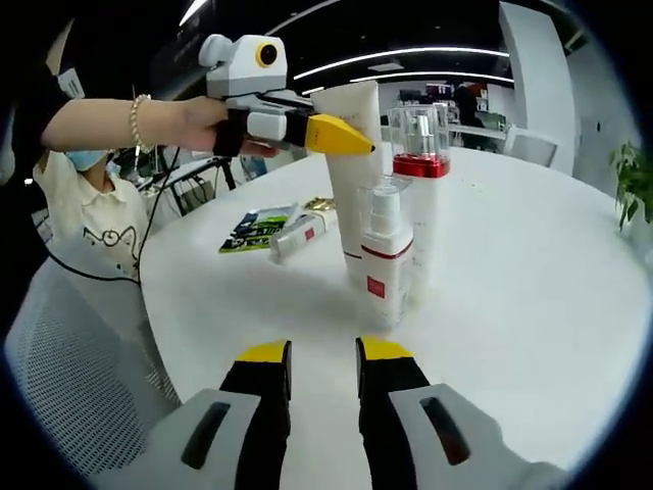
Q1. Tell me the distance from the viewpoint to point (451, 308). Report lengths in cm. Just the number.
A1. 17.2

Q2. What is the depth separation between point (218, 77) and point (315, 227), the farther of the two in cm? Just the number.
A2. 17.7

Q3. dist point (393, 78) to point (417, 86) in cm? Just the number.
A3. 72.2

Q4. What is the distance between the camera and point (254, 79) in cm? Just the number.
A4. 14.9

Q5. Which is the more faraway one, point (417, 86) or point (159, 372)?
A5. point (417, 86)

